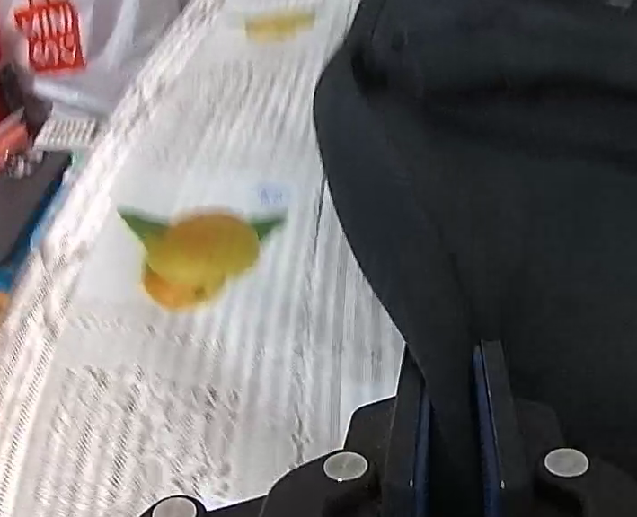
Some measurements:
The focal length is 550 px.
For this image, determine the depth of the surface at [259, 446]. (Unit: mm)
194 mm
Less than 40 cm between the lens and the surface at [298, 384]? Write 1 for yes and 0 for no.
1
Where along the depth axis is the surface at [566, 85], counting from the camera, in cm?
30.0 cm
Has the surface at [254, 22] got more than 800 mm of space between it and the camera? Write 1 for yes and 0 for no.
0
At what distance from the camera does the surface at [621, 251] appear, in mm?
232 mm
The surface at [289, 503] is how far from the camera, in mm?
74 mm
